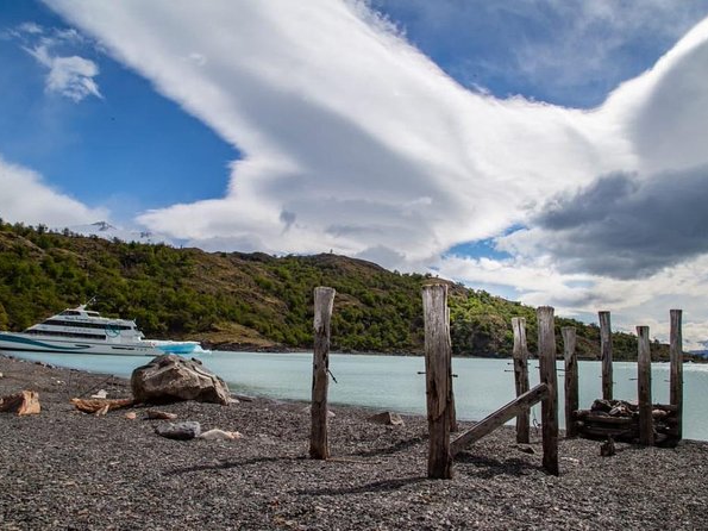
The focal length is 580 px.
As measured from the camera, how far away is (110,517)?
751cm

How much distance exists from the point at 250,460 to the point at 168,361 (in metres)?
12.0

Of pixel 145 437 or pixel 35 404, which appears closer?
pixel 145 437

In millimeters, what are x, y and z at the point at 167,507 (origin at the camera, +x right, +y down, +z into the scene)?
(-2645, 3430, 8142)

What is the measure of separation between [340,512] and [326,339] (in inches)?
241

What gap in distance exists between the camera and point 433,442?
11354mm

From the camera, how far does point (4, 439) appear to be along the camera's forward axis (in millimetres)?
12343

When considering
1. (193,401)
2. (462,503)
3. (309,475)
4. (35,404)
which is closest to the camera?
(462,503)

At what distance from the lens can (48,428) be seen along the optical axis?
1478cm

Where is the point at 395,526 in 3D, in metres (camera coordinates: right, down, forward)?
(0.57, 3.55, 7.83)

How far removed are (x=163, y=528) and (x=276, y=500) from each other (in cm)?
197

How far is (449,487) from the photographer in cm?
1037

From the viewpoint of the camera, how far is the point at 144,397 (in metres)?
21.7

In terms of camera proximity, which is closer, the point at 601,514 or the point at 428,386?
the point at 601,514

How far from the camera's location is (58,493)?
837cm

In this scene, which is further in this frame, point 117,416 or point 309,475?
point 117,416

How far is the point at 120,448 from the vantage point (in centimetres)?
1266

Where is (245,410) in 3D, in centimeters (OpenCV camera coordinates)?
(-417, 557, 2213)

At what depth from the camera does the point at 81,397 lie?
86.1ft

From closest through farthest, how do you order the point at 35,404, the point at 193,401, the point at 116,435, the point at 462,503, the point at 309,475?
the point at 462,503 < the point at 309,475 < the point at 116,435 < the point at 35,404 < the point at 193,401

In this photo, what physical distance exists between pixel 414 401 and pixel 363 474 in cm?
3246

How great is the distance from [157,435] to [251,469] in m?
4.74

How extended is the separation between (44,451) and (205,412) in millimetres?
9078
